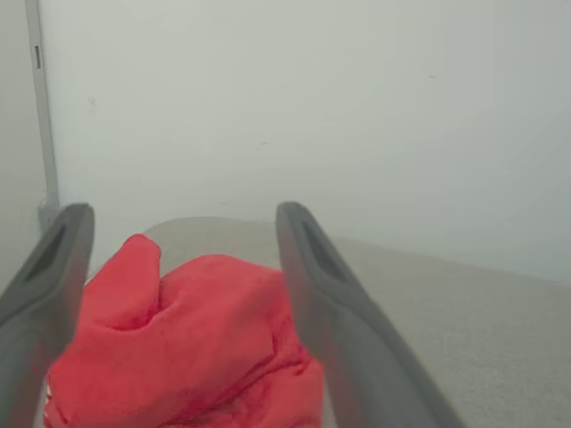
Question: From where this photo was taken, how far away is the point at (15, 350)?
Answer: 6.4 cm

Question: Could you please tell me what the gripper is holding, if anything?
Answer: Nothing appears to be held; its fingers are open

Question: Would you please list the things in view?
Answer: Red cloth, grey surface, pale wall, gripper fingers

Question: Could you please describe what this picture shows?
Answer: A crumpled red cloth lies on a grey surface in front of a plain pale wall, seen between two grey gripper fingers.

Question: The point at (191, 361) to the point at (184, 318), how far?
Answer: 2.9 cm

